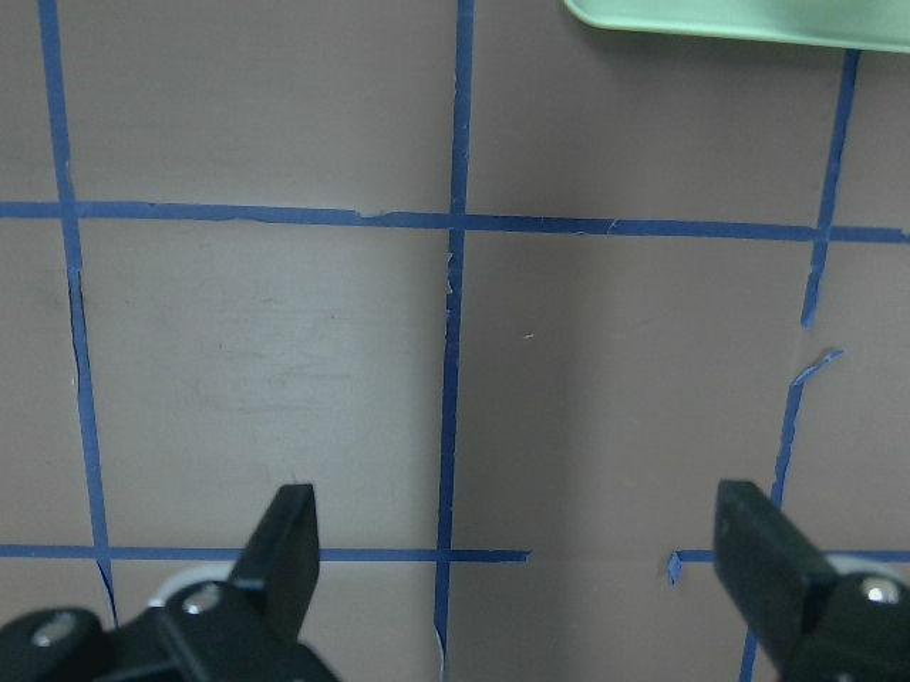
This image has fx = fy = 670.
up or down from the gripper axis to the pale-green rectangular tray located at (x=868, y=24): Up.
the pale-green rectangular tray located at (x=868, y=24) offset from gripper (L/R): Right by 23 centimeters.
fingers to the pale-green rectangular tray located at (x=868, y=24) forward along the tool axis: 29 centimeters.
